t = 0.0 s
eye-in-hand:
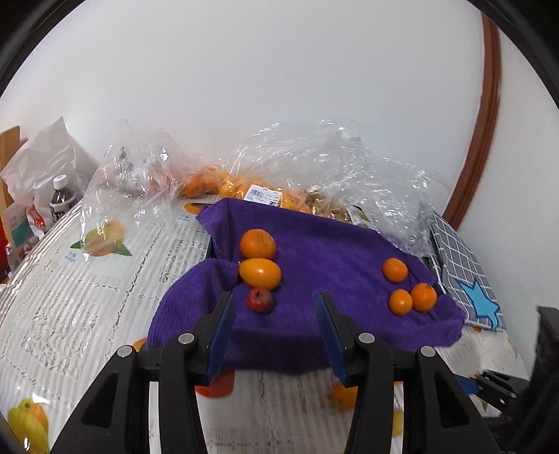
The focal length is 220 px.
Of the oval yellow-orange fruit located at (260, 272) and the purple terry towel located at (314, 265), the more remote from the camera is the purple terry towel.
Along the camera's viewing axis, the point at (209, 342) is 76 millimetres out.
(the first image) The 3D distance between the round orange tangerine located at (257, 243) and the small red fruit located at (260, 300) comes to 71 millimetres.
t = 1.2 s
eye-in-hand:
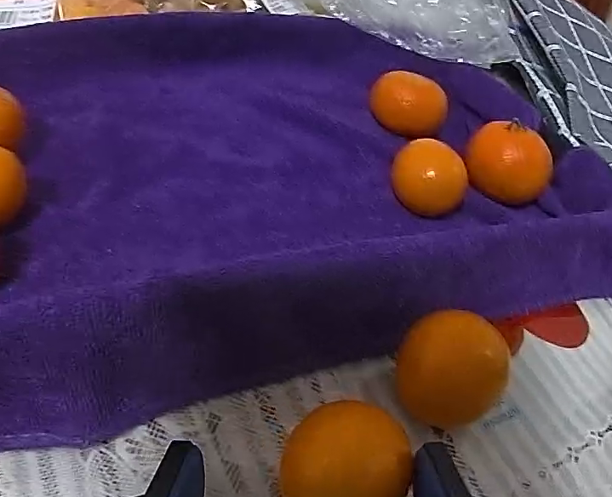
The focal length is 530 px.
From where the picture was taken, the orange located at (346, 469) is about 102 millimetres away.
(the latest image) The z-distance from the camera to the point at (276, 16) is 294 millimetres.
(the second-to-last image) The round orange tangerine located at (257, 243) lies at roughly 233 millimetres from the camera.
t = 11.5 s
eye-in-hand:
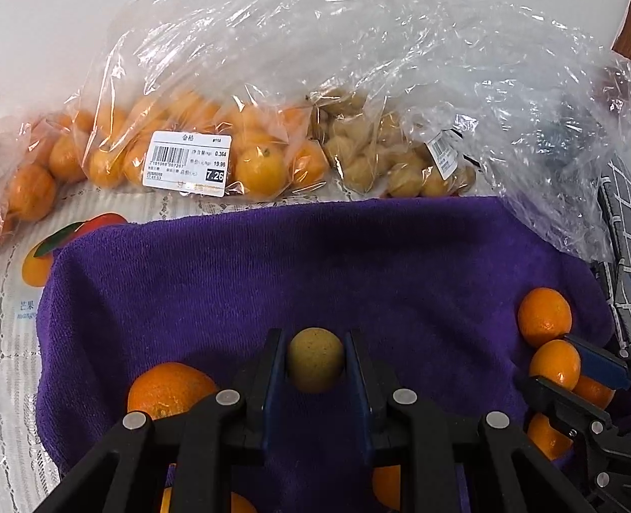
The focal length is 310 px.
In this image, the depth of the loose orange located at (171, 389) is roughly 94 millimetres.
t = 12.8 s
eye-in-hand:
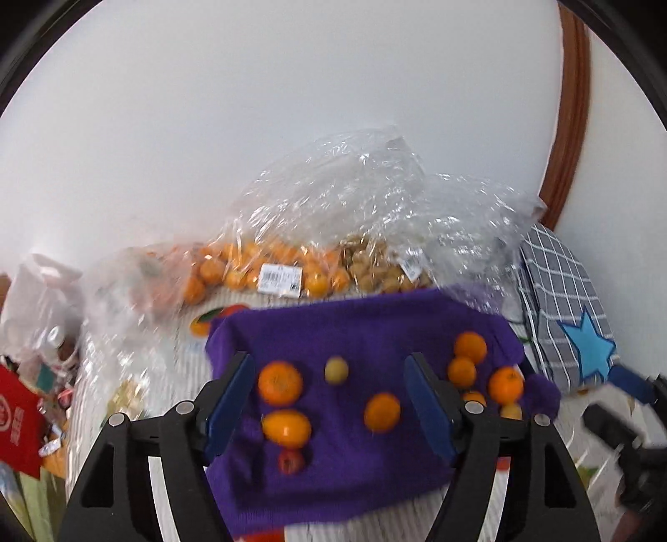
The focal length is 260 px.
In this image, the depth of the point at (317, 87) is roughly 270 millimetres.
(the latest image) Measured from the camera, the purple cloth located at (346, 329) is 292 millimetres away.
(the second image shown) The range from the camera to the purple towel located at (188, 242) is 178 millimetres.
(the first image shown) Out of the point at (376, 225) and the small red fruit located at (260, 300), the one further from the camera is the point at (376, 225).
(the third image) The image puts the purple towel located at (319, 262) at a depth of 161 millimetres.
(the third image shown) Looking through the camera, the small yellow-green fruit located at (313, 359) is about 110 millimetres away.
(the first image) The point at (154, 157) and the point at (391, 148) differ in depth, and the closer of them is the point at (154, 157).
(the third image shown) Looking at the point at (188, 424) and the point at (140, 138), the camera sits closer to the point at (188, 424).
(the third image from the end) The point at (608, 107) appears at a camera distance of 361 millimetres.
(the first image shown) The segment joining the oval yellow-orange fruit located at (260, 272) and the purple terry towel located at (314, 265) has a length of 98 millimetres.
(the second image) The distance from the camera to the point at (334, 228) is 200 millimetres.
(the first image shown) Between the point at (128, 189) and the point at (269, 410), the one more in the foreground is the point at (269, 410).
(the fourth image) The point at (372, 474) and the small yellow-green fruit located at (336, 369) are 108 millimetres apart.
